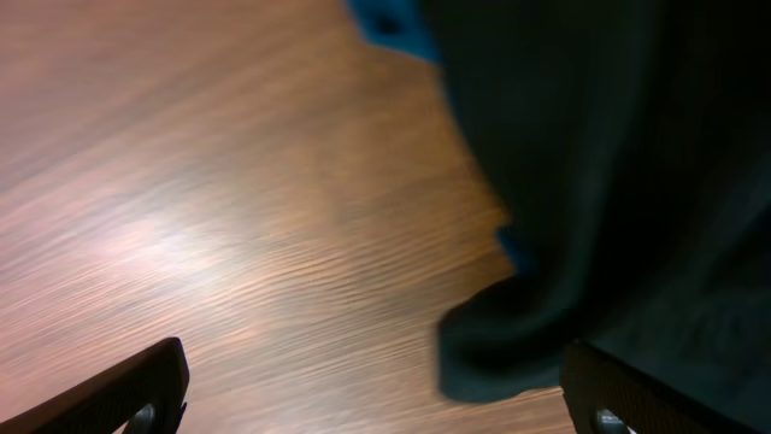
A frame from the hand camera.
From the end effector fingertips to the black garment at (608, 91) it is 18.0 centimetres.
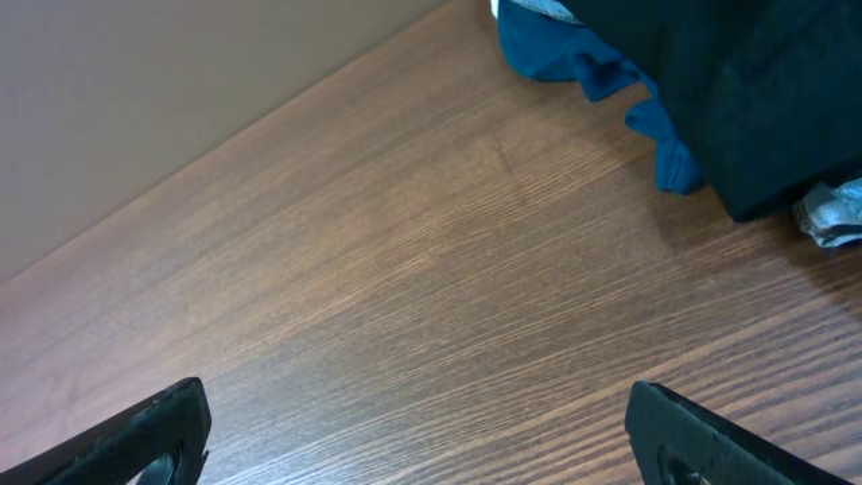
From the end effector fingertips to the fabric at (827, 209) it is 19.2 centimetres.
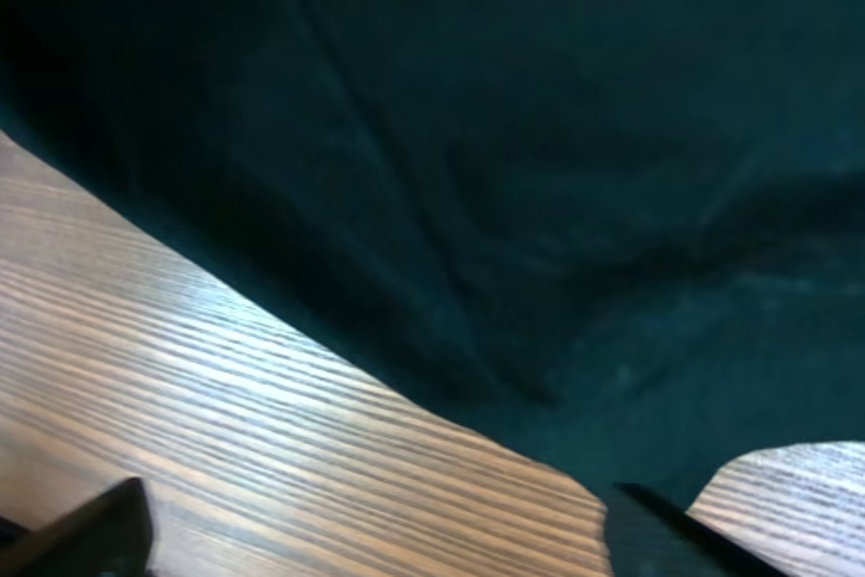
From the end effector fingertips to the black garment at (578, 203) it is 9.1 centimetres.
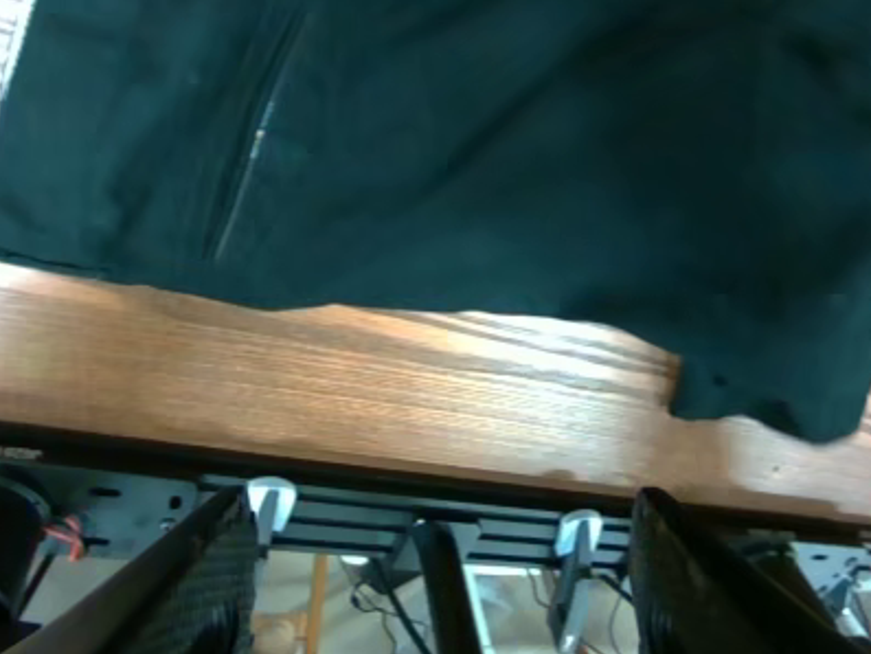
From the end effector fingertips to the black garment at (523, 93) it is 22.2 centimetres.
